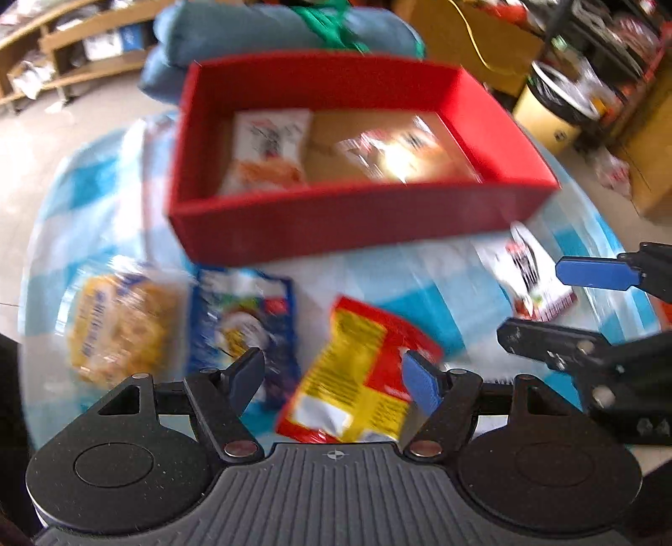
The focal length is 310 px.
> I need to know which is nearer the camera, the red box near (336, 227) or the white-orange packet near (269, 151). Tell me briefly.
The red box is closest.
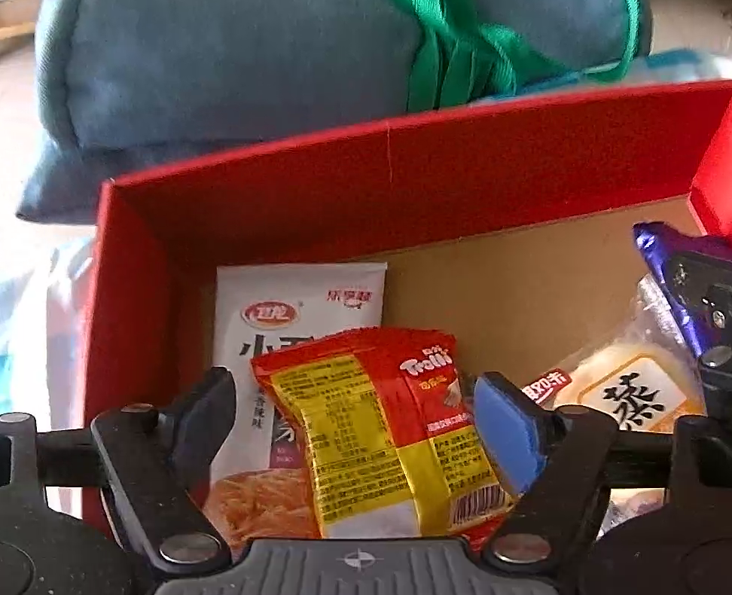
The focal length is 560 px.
> I need to know which is nearer the camera, the white snack packet near (277, 331) or the red-and-yellow Trolli packet near (382, 428). Tell me briefly.
The red-and-yellow Trolli packet is closest.
